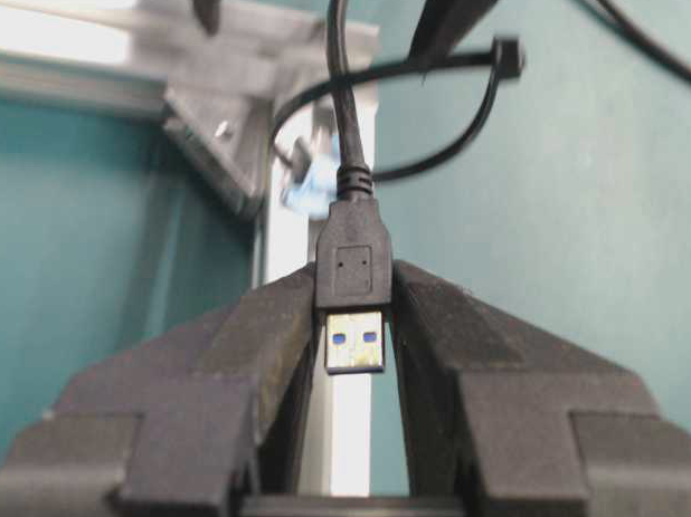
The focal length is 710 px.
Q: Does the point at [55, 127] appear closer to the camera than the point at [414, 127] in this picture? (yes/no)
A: yes
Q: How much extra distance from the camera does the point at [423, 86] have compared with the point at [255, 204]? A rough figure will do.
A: 2in
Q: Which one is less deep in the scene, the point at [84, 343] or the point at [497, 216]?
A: the point at [84, 343]
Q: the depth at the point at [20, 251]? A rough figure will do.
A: 8in
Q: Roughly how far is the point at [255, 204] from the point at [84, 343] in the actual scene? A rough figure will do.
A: 4in
